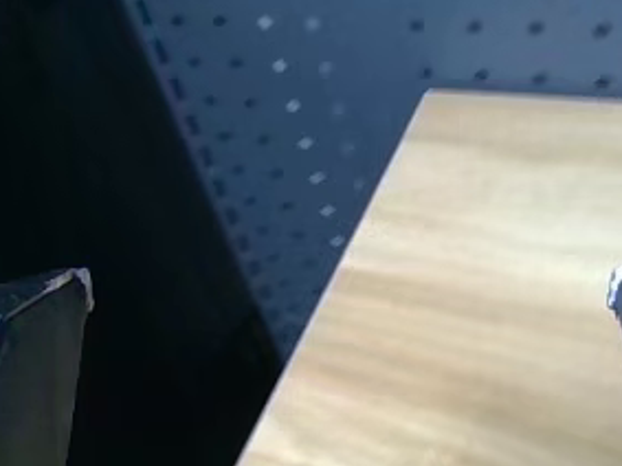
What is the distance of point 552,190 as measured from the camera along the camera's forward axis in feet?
1.067

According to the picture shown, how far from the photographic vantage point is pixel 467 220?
12.86 inches

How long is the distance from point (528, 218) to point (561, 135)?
0.149 feet

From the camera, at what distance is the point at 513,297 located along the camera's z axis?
296 millimetres

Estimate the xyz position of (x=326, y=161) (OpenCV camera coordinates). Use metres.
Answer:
(0.008, -0.039, 0.474)

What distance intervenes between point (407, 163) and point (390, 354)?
0.098 m

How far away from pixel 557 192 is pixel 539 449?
107mm

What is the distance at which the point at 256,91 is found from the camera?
45.9cm

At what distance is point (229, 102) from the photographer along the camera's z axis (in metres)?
0.477

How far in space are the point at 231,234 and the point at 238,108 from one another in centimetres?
12.5

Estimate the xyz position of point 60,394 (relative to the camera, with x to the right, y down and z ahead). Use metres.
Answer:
(-0.027, 0.017, 0.093)

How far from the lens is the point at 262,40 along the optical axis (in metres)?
0.429

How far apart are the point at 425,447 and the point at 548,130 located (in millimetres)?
146

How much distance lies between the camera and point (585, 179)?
324mm

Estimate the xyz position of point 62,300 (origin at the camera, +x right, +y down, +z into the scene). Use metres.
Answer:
(-0.027, 0.007, 0.095)

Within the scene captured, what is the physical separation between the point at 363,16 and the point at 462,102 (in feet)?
0.191

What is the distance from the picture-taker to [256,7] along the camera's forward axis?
413 millimetres

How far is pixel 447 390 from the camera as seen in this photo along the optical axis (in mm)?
278
